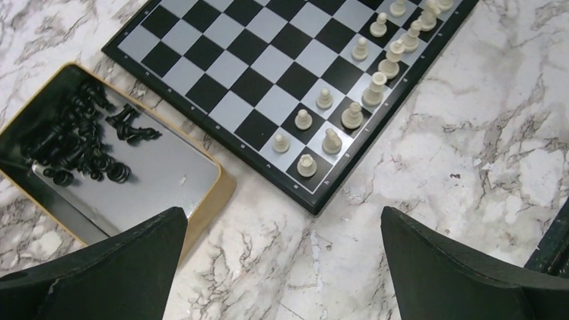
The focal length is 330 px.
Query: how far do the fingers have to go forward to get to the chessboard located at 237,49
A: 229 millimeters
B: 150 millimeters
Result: A
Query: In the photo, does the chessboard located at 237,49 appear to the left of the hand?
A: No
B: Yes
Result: B
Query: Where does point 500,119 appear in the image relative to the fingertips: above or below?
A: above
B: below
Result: A
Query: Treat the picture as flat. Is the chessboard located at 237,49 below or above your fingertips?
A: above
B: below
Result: A
